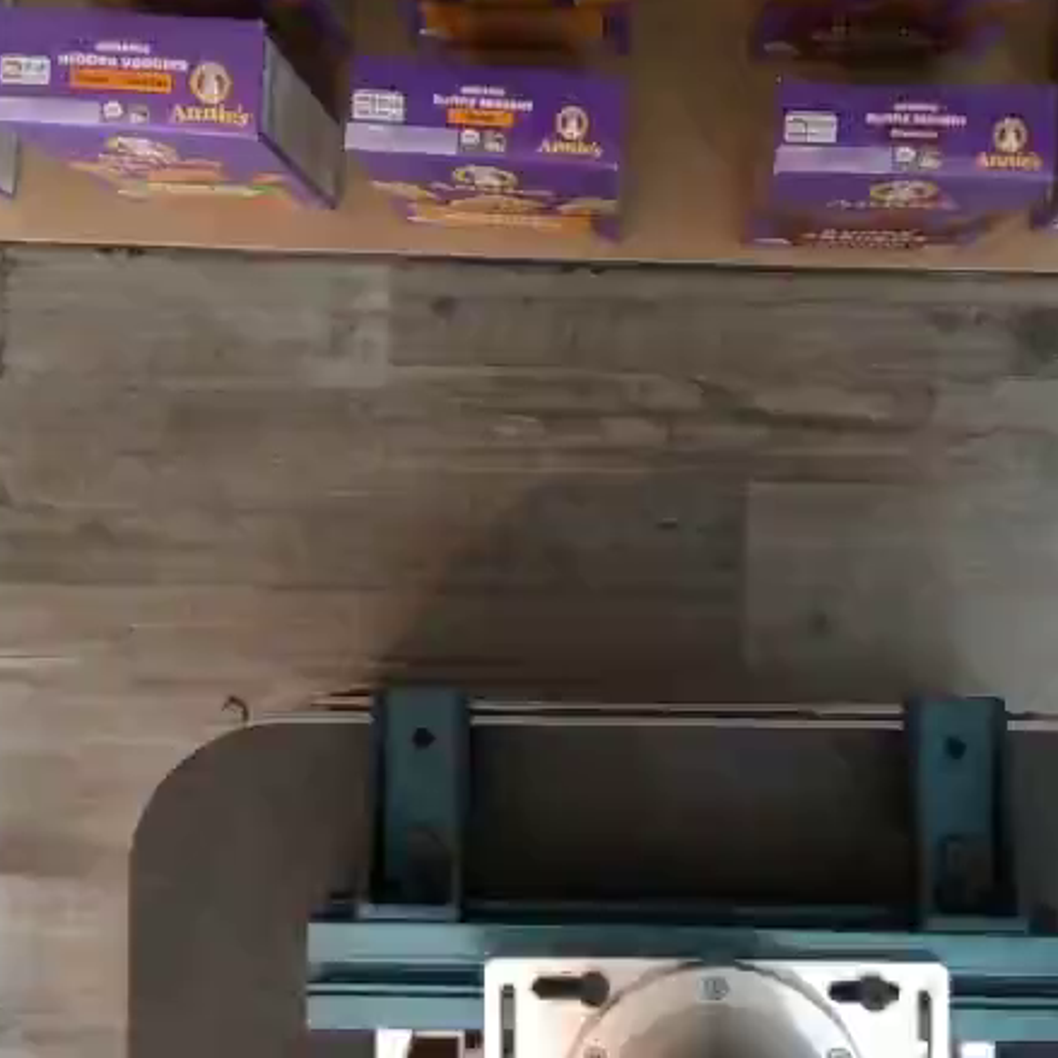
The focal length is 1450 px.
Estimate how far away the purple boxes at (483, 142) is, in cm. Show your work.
Real size ≈ 13.7 cm
Edges: (348, 131), (620, 154)
Size in pixels = √((620 − 348)² + (154 − 131)²) = 273 px
Depth = focal length × real size ÷ size in pixels = 1450 × 13.7 ÷ 273 = 72.8 cm
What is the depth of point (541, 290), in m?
0.999
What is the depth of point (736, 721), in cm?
67.7
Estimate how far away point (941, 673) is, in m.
0.991
